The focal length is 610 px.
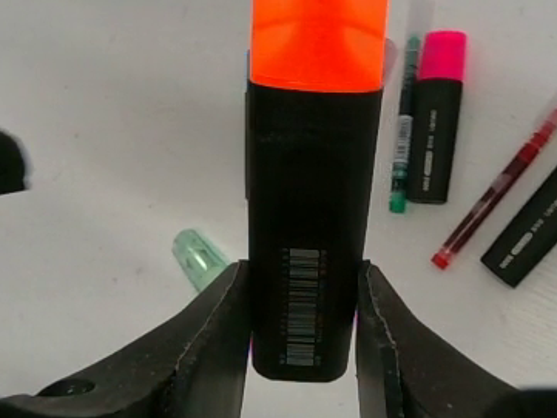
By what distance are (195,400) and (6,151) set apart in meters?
0.113

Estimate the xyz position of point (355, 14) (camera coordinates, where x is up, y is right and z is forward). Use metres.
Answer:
(0.036, 0.014, 0.111)

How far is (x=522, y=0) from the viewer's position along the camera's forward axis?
0.358 meters

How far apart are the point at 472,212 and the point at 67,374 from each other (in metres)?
0.283

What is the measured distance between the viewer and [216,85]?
16.95 inches

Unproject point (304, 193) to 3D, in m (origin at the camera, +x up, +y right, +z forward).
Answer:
(0.003, 0.006, 0.126)

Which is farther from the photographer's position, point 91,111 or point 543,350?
point 91,111

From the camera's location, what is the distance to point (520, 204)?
0.324m

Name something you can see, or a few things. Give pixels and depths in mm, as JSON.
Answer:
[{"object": "stubby orange-capped black highlighter", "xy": [315, 188], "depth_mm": 126}]

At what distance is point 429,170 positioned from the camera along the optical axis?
0.338 metres

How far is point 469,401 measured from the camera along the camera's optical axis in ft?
0.221

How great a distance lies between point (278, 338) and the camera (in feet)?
0.468

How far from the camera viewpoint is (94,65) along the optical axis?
0.483m

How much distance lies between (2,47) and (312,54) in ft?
1.626

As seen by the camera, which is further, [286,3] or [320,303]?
[320,303]

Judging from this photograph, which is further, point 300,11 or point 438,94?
point 438,94

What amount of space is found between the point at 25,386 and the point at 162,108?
0.213m

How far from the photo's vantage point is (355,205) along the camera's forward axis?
0.128 m
